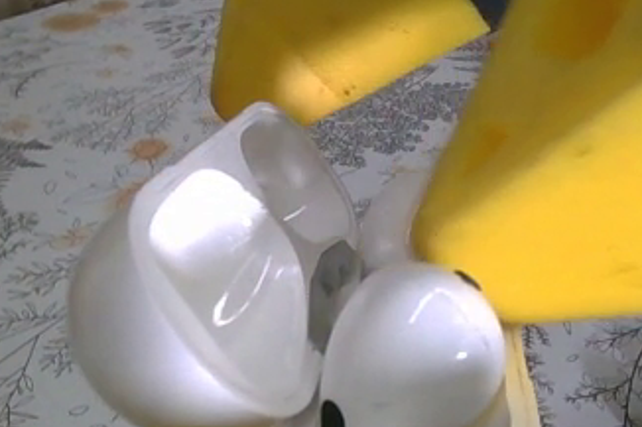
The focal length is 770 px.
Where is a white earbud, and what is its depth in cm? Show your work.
Location: (416, 353)
Endpoints: (326, 355), (502, 379)
Size in pixels = √((502 - 326)² + (379 - 355)²) = 178 px
Real size ≈ 1.4 cm
Depth = focal length · real size / size in pixels = 770 · 1.4 / 178 = 6.1 cm
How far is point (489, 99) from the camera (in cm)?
7.0
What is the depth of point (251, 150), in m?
0.082
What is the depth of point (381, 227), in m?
0.086
